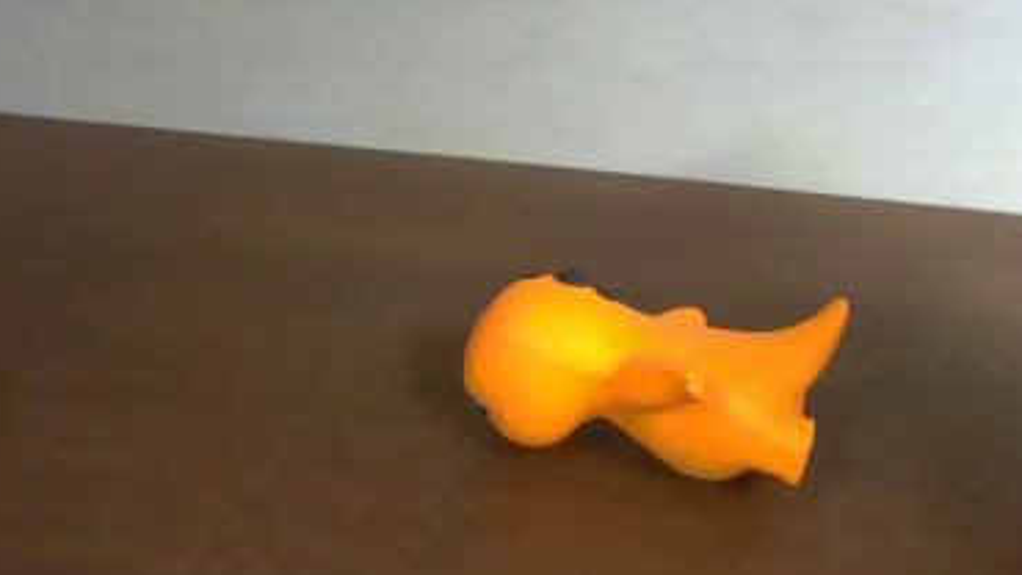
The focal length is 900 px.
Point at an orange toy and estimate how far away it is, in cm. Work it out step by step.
Pixel: (697, 388)
Edge pixels: (468, 358), (806, 392)
Span in pixels = sqrt((806 - 468)**2 + (392 - 358)**2) = 340 px
Physical span ~ 12.8 cm
Distance from the camera = focal length * physical span / span in pixels = 900 * 12.8 / 340 = 33.9 cm
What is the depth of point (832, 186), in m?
0.622
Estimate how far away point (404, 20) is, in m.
0.573
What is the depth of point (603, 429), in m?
0.383
